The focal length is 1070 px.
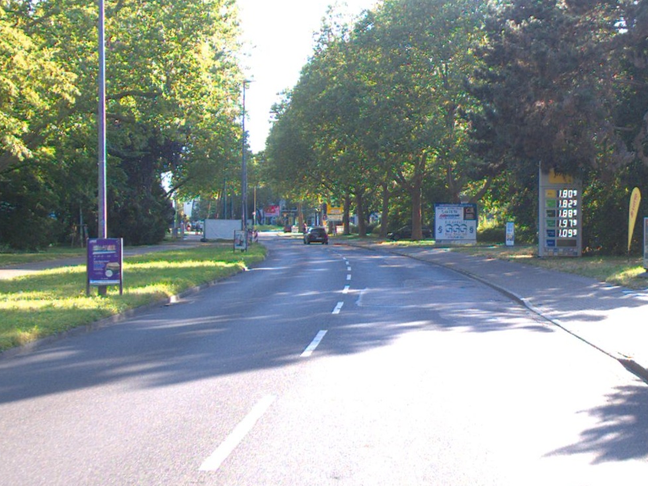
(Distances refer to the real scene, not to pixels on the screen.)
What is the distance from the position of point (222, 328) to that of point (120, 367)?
4.59 metres

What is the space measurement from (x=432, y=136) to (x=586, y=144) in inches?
1246

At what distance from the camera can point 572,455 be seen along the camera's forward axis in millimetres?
7121

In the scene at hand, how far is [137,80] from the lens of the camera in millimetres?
43324

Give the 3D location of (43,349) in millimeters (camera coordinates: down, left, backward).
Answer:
(1346, 3688, -14774)

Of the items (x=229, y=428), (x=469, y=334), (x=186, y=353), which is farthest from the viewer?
(x=469, y=334)

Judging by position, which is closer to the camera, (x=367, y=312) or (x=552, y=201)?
(x=367, y=312)

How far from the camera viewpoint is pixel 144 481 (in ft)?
21.6

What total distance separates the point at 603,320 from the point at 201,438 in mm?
11260

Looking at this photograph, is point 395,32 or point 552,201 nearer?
point 552,201

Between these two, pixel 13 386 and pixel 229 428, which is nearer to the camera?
pixel 229 428

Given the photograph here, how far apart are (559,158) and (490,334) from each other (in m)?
28.3

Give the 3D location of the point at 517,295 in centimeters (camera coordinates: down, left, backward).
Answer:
(113, -434, -2378)

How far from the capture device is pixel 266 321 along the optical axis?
17628mm

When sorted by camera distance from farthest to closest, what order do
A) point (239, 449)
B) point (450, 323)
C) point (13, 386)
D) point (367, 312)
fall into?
point (367, 312), point (450, 323), point (13, 386), point (239, 449)

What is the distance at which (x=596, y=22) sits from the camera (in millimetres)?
36896

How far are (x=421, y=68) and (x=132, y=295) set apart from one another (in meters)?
58.4

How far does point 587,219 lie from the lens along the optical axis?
43535 millimetres

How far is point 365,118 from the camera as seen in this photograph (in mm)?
76110

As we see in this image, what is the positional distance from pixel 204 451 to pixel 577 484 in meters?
2.54

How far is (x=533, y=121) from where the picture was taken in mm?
36993

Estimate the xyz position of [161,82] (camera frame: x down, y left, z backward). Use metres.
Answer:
(-6.37, 6.68, -45.46)

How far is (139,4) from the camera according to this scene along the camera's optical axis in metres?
46.6
